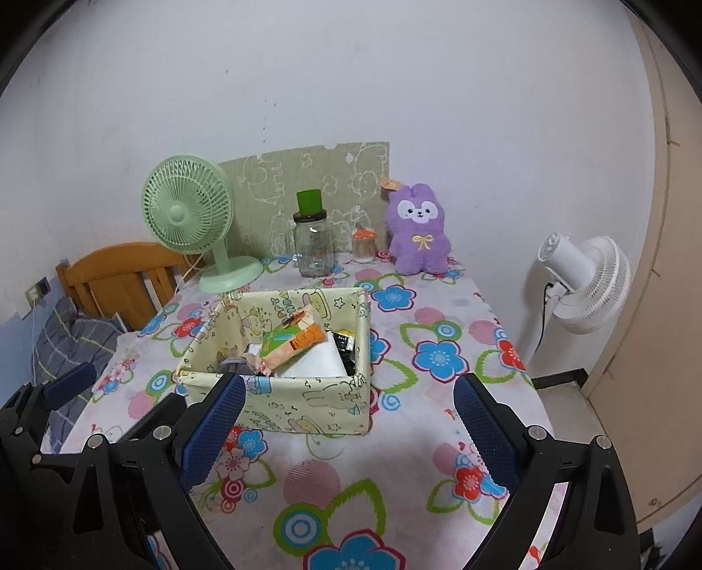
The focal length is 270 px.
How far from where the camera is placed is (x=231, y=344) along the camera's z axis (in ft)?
1.12

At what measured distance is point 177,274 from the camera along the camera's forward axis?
29.87 inches

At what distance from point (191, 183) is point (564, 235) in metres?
1.00

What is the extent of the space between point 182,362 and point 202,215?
1.043ft

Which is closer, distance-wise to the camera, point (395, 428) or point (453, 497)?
point (453, 497)

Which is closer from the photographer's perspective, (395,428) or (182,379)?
(182,379)

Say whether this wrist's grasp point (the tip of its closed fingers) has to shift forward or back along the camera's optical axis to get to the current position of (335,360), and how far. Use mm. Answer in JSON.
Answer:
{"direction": "forward", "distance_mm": 139}

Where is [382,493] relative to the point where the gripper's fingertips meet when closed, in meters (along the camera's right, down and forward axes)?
(0.031, 0.148, 0.080)

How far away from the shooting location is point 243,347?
1.225ft

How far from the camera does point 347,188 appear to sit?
2.051 ft

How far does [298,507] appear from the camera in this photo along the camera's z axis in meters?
0.20

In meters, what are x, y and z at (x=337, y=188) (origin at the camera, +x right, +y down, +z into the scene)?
(-0.029, -0.277, 0.626)

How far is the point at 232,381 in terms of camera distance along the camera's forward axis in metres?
0.10

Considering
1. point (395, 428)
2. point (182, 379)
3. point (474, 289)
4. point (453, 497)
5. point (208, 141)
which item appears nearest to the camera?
point (453, 497)

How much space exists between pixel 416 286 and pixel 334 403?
35.3 centimetres

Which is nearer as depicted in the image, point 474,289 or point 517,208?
point 474,289

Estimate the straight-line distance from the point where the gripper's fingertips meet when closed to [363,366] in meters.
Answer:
0.10

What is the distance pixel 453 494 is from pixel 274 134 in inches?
29.31

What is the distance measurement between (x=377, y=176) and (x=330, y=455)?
0.59 metres

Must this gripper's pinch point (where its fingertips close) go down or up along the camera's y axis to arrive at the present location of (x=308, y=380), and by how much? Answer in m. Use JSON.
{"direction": "down", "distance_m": 0.031}

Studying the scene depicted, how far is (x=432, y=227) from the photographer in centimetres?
54.9

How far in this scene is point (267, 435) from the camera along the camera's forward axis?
0.27 meters

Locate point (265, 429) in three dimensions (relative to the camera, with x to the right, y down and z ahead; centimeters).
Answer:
(-9.4, 14.5, 27.0)

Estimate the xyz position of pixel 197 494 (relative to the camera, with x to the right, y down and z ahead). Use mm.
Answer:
(-163, 209, 200)

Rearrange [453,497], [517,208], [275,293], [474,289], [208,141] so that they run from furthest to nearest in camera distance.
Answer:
1. [517,208]
2. [208,141]
3. [474,289]
4. [275,293]
5. [453,497]

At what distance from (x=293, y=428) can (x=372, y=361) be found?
0.15m

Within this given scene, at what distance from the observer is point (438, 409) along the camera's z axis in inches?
11.32
